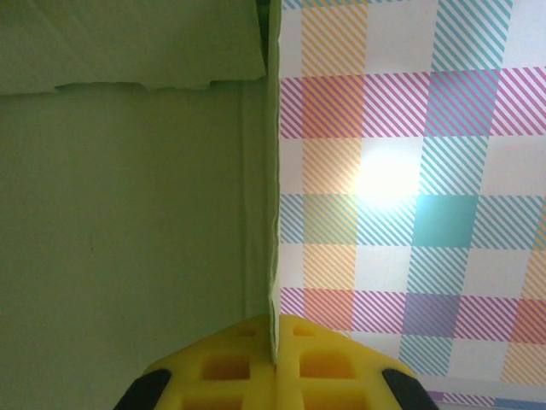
<question>The spot at column 476, row 168 and the spot at column 441, row 389: which is further from the camera?</question>
<answer>The spot at column 441, row 389.</answer>
<question>What depth does the camera see the spot at column 308, row 177 at?</question>
<answer>That's 52.6 cm.</answer>
<question>Depth-wise, how much farther is the spot at column 372, row 288 than the spot at column 340, row 29?</question>
<answer>My estimate is 12.6 cm.</answer>
<question>How far away does the spot at column 507, row 236 sit from the point where this was shot?</question>
<answer>Looks like 51.1 cm.</answer>
<question>Is the spot at column 531, row 336 less than 100 cm away from where the picture was taken? (yes/no)</question>
<answer>yes</answer>
<question>How far is it from the spot at column 372, row 288 over to the spot at column 531, row 336?</question>
<answer>Estimated: 27.7 cm.</answer>
<question>I want to know how far the spot at column 308, row 177 is from the spot at column 340, row 29.</question>
<answer>Approximately 21.1 cm.</answer>
